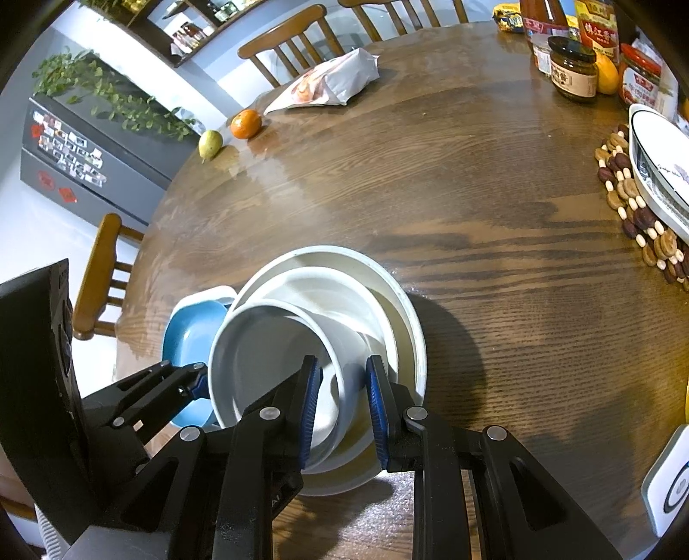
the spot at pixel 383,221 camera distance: 0.213 m
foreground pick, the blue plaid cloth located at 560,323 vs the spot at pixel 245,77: no blue plaid cloth visible
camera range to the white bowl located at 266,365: 0.148 m
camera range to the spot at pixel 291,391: 0.095 m
